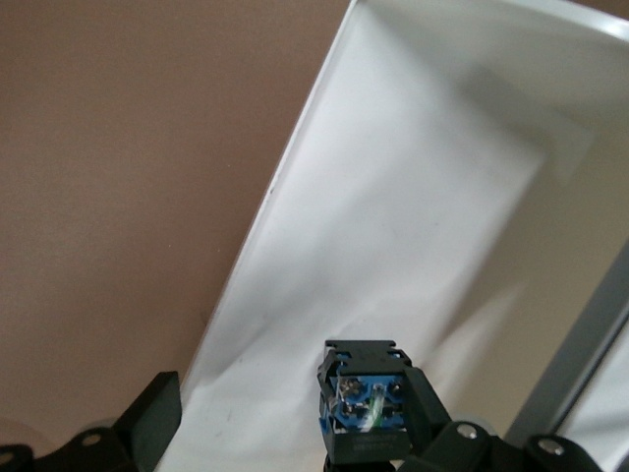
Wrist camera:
Estimate how far from the lens the spot at [76, 87] is. 31.2 centimetres
Range to the spot at [166, 191]? 34.4 centimetres
Out of the spot at [512, 429] and the spot at [377, 218], which is closer in? the spot at [512, 429]
Would you say the spot at [459, 290] is behind the spot at [73, 411], depth-wise, from the camera's view? nope
